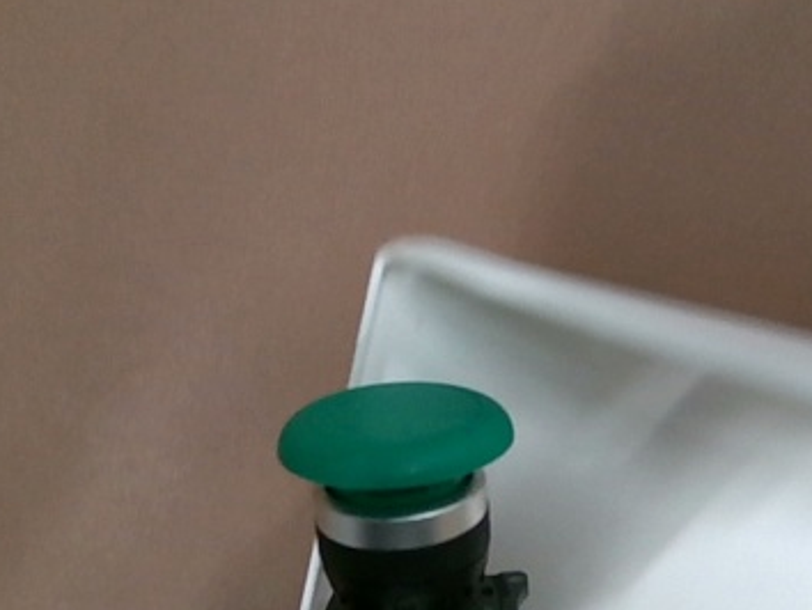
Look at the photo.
Query: what is distance of the green-capped button to the camera
In centimetres, please. Just the number.
Result: 13.6
Query: Hey, how wide's the green-capped button (centimetres)? Just the number.
Result: 3.6
